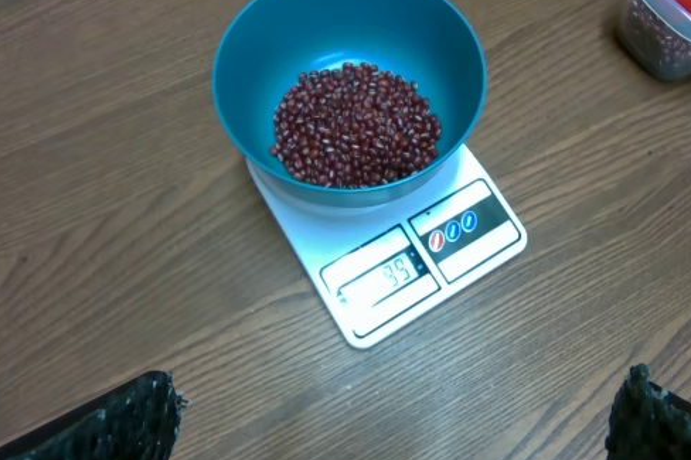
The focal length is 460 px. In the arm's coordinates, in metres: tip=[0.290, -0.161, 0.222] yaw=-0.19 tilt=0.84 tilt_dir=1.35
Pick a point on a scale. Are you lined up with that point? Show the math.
Scale: pixel (475, 235)
Where the gripper would land if lowered vertically: (385, 414)
Gap right in the picture ≈ 0.063 m
Gap up in the picture ≈ 0.123 m
Picture right, in the arm's axes = (cos(yaw), sin(yaw)) = (cos(-0.19), sin(-0.19)) = (0.982, -0.189)
Picture up, in the arm's axes = (-sin(yaw), cos(yaw)) = (0.189, 0.982)
Move = gap right × picture right + gap up × picture up = 0.063 × (0.982, -0.189) + 0.123 × (0.189, 0.982) = (0.085, 0.109) m
Target = tip + move = (0.290, -0.161) + (0.085, 0.109) = (0.375, -0.052) m
Distance to move = √(0.085² + 0.109²) = 0.138 m
Lined up (within 0.02 m)? 0.138 ≥ 0.02, so no
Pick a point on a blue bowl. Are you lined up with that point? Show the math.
Blue bowl: pixel (458, 65)
Where the gripper would land if lowered vertically: (385, 414)
Gap right in the picture ≈ 0.044 m
Gap up in the picture ≈ 0.225 m
Picture right, in the arm's axes = (cos(yaw), sin(yaw)) = (cos(-0.19), sin(-0.19)) = (0.982, -0.189)
Picture up, in the arm's axes = (-sin(yaw), cos(yaw)) = (0.189, 0.982)
Move = gap right × picture right + gap up × picture up = 0.044 × (0.982, -0.189) + 0.225 × (0.189, 0.982) = (0.086, 0.213) m
Target = tip + move = (0.290, -0.161) + (0.086, 0.213) = (0.376, 0.052) m
Distance to move = √(0.086² + 0.213²) = 0.230 m
Lined up (within 0.02 m)? 0.230 ≥ 0.02, so no
